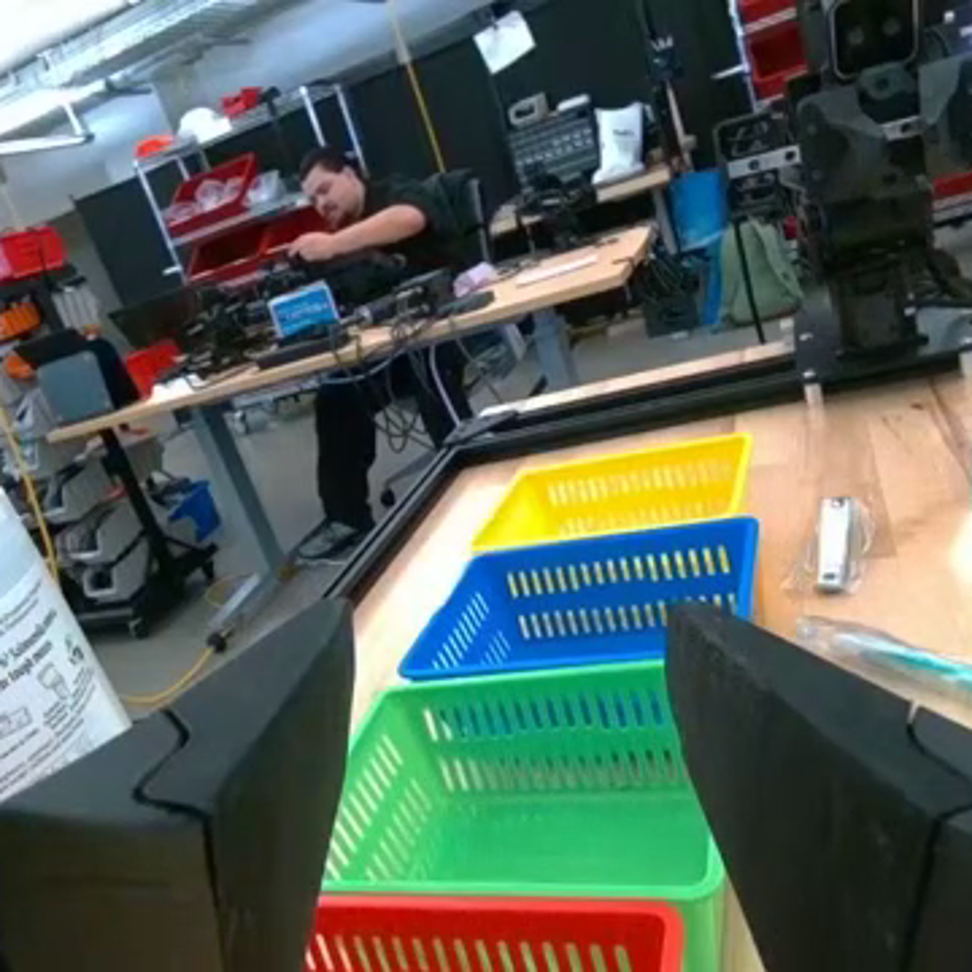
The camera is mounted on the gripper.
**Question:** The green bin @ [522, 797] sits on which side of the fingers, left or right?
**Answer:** right

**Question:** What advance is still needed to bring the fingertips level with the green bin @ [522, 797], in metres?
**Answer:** About 0.208 m.

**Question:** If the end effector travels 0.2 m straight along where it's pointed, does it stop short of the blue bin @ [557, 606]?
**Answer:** Yep.

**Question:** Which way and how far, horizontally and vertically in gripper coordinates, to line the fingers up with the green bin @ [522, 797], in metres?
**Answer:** Shift 0.025 m right and 0.192 m down.

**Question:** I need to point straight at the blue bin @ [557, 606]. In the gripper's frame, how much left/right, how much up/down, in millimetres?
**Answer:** You'd move 54 mm right and 162 mm down.

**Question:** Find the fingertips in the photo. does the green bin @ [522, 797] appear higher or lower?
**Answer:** In the photo, the green bin @ [522, 797] appears lower than the fingertips.

